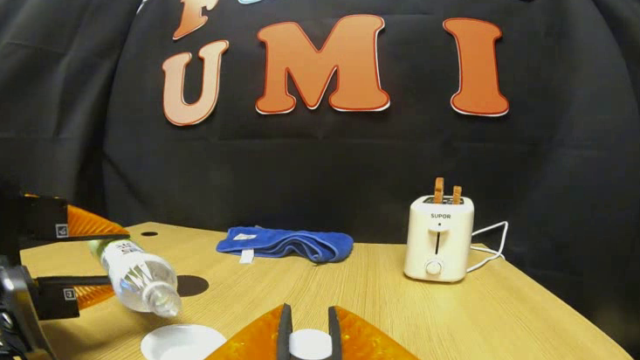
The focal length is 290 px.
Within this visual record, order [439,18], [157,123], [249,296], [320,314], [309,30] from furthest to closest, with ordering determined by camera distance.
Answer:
[157,123], [309,30], [439,18], [249,296], [320,314]

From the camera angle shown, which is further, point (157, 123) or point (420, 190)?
point (157, 123)

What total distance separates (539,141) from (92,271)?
3.591 ft

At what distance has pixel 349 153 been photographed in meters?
0.701

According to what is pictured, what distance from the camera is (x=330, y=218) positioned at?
742 mm

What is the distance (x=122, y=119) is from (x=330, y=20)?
35.55 inches

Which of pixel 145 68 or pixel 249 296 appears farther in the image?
pixel 145 68

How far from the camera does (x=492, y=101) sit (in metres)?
0.560

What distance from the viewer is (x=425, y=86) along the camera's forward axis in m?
0.615

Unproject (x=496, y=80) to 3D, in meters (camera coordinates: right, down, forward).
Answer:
(0.439, -0.279, 0.547)

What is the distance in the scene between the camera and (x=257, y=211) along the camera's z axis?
0.805m

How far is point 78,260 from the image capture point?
1.480 ft

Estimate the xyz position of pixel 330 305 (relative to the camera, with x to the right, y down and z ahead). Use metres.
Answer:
(0.018, 0.225, 0.401)

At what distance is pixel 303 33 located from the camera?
698 millimetres

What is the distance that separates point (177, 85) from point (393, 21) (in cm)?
72.4

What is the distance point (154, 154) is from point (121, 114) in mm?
313

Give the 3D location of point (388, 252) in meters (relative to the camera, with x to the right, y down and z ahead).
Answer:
(0.173, 0.207, 0.664)

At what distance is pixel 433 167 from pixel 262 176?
1.531ft

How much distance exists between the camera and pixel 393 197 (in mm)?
684

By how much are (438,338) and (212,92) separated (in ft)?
2.886

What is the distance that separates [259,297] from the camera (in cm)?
42.3

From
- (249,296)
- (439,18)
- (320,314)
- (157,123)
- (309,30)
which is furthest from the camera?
(157,123)

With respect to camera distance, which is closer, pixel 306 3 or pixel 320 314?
pixel 320 314
